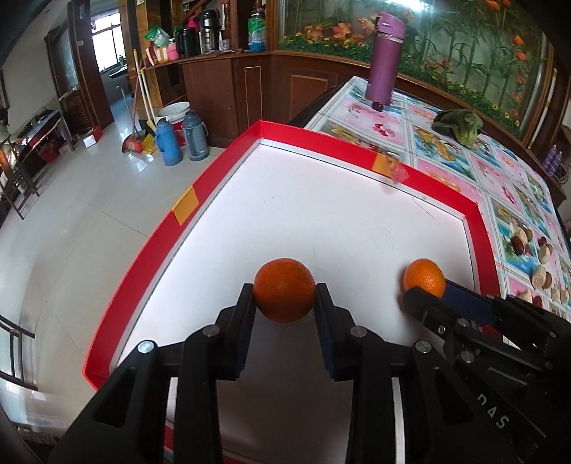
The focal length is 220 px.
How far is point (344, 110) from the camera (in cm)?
31.7
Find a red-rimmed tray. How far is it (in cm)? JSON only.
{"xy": [314, 137], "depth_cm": 20.1}
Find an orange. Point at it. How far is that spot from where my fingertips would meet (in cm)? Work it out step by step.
Where the fingertips would meet: pixel (282, 292), depth ≈ 13.1 cm
Orange: pixel (284, 294), depth ≈ 10.0 cm
Forward = object depth − fingertip depth = 10.0 − 13.1 = -3.1 cm
Right of the fingertips ≈ 0.1 cm
Down from the fingertips ≈ -0.7 cm
Distance = √(forward² + right² + down²) = √((-3.1)² + 0.1² + (-0.7)²) = 3.2 cm
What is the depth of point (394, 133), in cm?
29.9
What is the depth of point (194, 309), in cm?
12.2
